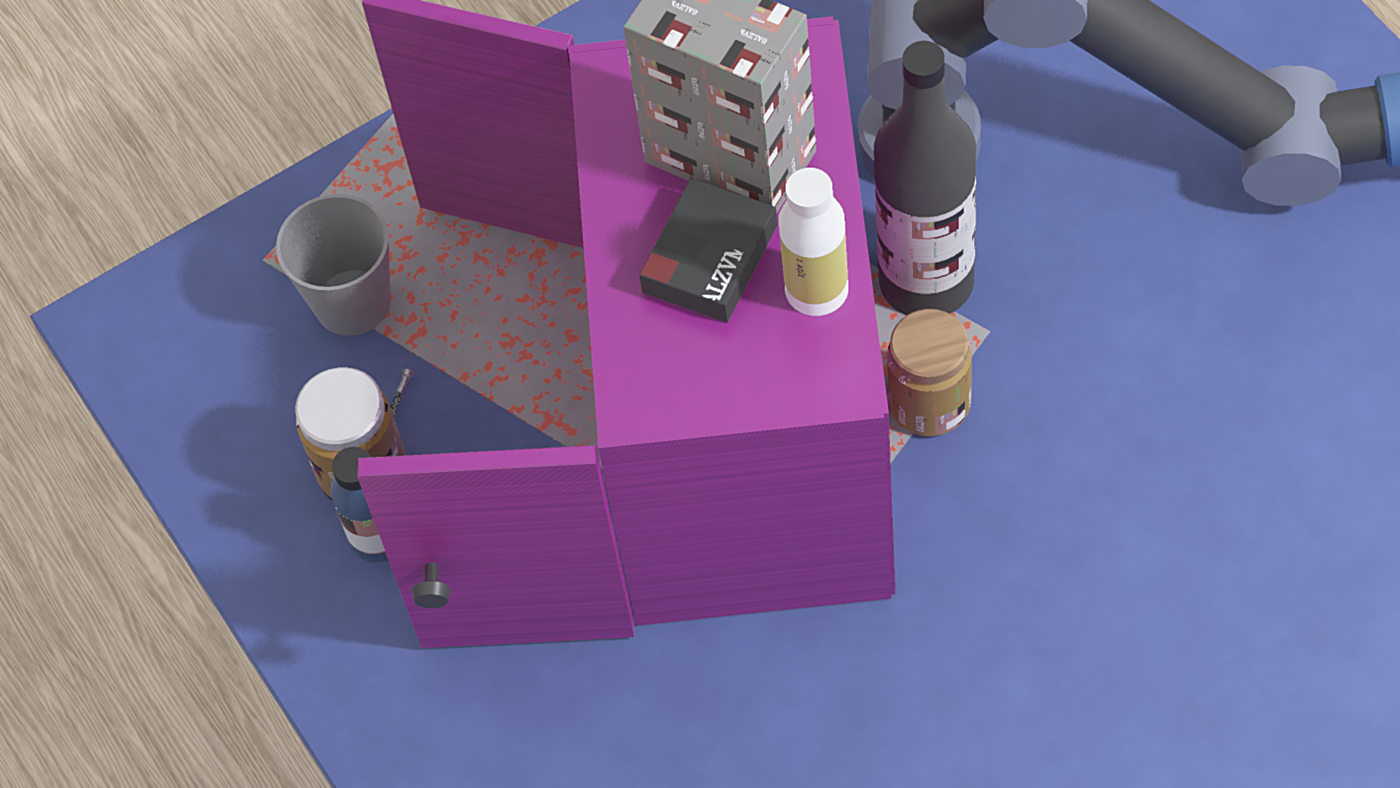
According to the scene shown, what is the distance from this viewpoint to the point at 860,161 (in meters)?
2.460

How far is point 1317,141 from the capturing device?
2.320 m

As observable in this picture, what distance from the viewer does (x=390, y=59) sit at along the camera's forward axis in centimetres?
227.6

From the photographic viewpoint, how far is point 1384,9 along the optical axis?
3.586m

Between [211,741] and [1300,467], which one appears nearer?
[1300,467]

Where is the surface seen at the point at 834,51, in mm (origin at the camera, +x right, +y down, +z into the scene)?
(96, -246, 2166)

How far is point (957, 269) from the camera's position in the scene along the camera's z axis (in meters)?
2.330

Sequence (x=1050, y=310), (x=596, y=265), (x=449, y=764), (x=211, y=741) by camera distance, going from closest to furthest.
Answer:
(x=596, y=265) < (x=449, y=764) < (x=1050, y=310) < (x=211, y=741)

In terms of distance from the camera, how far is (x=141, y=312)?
96.07 inches

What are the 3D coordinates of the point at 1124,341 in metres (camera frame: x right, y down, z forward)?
(0.332, -0.041, 2.361)

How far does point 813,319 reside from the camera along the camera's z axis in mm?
2059

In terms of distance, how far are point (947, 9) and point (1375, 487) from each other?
1.591 ft

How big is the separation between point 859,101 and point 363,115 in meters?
1.254

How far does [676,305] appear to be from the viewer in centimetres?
207.3

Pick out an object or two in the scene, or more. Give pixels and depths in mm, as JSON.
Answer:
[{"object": "cup", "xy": [338, 261], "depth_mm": 2426}, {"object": "box", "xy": [708, 250], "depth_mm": 2063}]

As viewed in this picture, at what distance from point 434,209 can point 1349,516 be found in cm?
76.8

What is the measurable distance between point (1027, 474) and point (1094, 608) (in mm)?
122

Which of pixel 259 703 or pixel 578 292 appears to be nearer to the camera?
pixel 578 292
